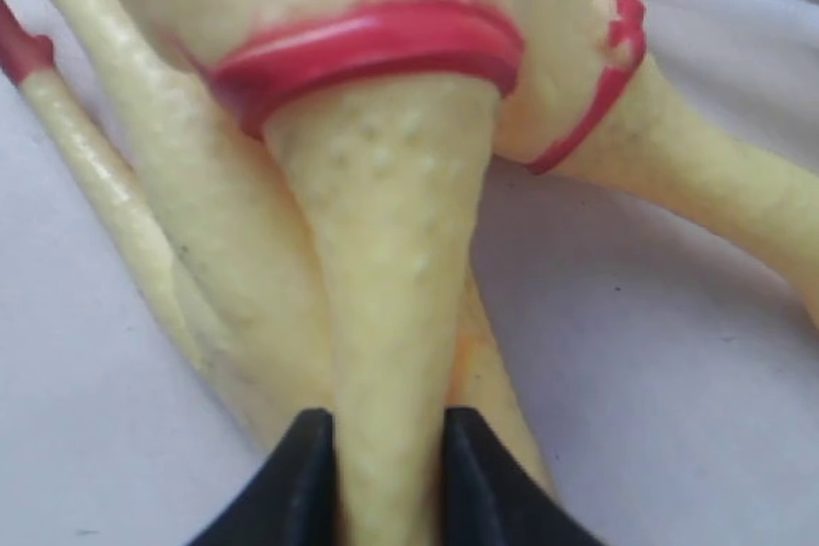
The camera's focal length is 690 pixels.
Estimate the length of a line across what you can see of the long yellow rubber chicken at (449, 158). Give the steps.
Real span ~ 14.0 cm
Edge pixels: (165, 325), (644, 44)
Span in pixels = sqrt((644 - 165)**2 + (325 - 44)**2) = 555 px
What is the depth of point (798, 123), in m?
0.243
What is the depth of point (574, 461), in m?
0.213
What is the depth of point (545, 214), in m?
0.228
